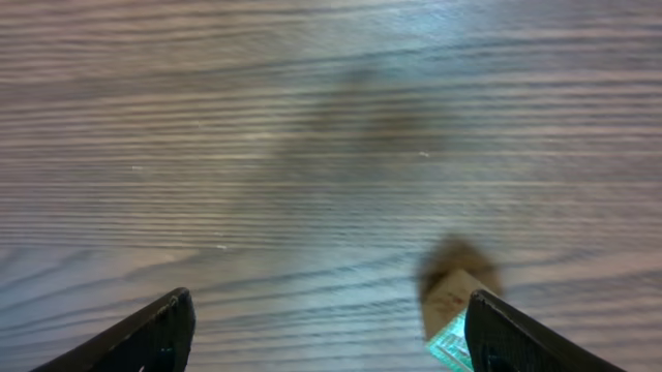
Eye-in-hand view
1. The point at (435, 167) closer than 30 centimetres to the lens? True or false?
true
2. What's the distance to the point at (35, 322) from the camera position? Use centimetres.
21.0 centimetres.
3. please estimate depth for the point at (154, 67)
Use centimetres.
Roughly 15.7 centimetres.
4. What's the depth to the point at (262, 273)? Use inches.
The camera is 6.9 inches from the point at (262, 273).
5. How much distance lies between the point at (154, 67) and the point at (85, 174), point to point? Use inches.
roughly 2.8 inches
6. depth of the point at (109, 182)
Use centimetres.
Looks like 17.6 centimetres.
